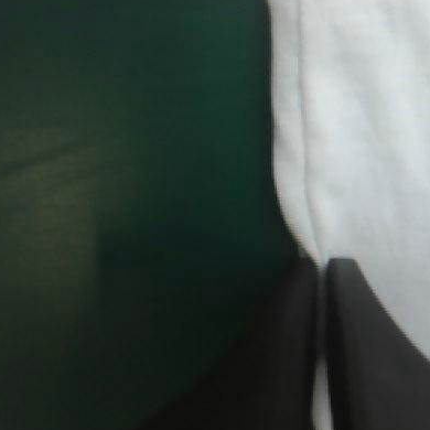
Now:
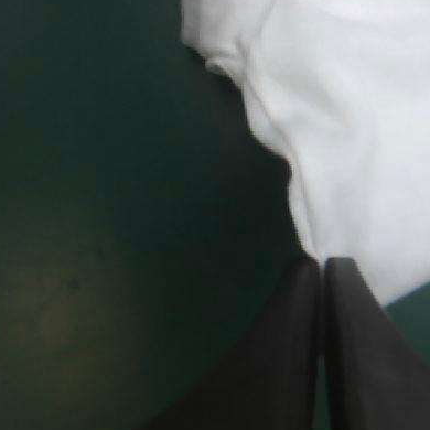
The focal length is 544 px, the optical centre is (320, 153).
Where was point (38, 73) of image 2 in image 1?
[58, 255]
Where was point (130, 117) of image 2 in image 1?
[185, 345]
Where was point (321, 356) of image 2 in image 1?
on the gripper
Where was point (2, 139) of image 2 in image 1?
out of view
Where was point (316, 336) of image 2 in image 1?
on the gripper
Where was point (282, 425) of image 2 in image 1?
on the gripper
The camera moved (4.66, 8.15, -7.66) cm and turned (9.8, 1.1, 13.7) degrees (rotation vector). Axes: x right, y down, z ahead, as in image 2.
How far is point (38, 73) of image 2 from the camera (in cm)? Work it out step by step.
Match in image 1: (58, 255)
Lens distortion: small
Corrected for the turn = (58, 255) rotated by (-9.8, -1.1, -13.7) degrees = (75, 422)
Parallax in y = 422 - 73 = 349 px
Pixels from centre = 422 - 153 = 269 px
Depth = (focal length * move down - pixels from centre * move ahead) / parallax = (544 * 8.15 - 269 * (-7.66)) / 349 = (4433.6 - (-2060.54)) / 349 = 6494.14 / 349 = 18.6 cm
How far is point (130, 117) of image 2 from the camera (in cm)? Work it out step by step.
Match in image 1: (185, 345)
Lens distortion: small
Corrected for the turn = (185, 345) rotated by (-9.8, -1.1, -13.7) degrees = (227, 489)
Parallax in y = 489 - 117 = 372 px
Pixels from centre = 489 - 153 = 336 px
Depth = (focal length * move down - pixels from centre * move ahead) / parallax = (544 * 8.15 - 336 * (-7.66)) / 372 = (4433.6 - (-2573.76)) / 372 = 7007.36 / 372 = 18.8 cm
